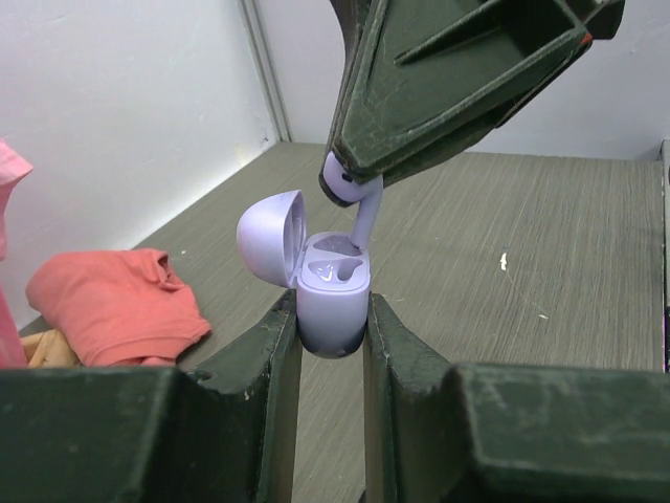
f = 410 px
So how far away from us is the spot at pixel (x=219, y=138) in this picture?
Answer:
82.4 centimetres
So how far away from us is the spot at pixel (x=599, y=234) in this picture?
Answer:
48.0 centimetres
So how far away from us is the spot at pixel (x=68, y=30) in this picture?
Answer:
57.0 centimetres
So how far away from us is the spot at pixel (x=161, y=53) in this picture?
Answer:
69.0 centimetres
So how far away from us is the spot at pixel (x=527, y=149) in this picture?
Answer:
70.4 centimetres
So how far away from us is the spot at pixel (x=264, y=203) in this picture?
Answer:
12.1 centimetres
